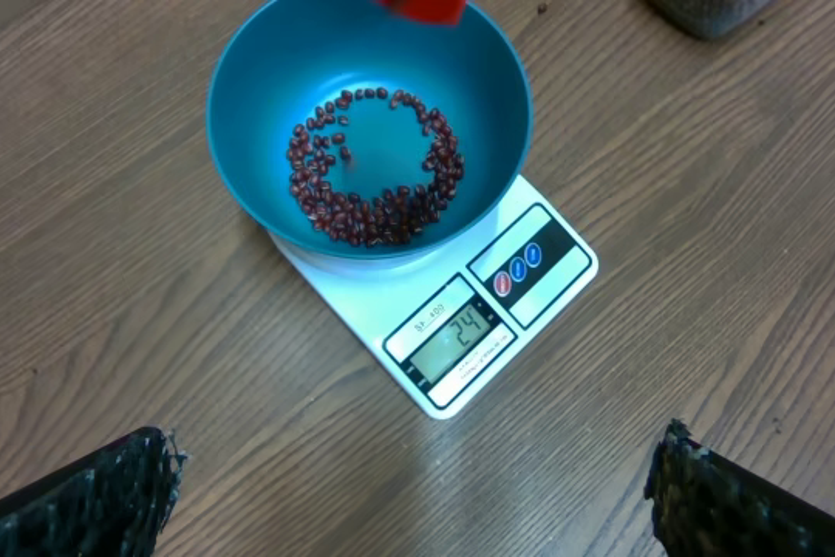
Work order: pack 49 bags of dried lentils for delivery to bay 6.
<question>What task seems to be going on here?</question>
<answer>Weighing beans in a bowl</answer>
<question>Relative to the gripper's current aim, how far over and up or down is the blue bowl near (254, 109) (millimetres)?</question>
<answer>Left 94 mm; up 33 mm</answer>
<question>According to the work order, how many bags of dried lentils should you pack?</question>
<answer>49 bags</answer>
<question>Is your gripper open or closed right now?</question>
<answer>Your question's answer is that my gripper is open.</answer>
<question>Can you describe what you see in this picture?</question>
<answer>A blue bowl holding small dark red beans sits on a white digital scale on a wooden surface, with a red object partly in view above the bowl and two dark gripper fingers at the bottom corners.</answer>
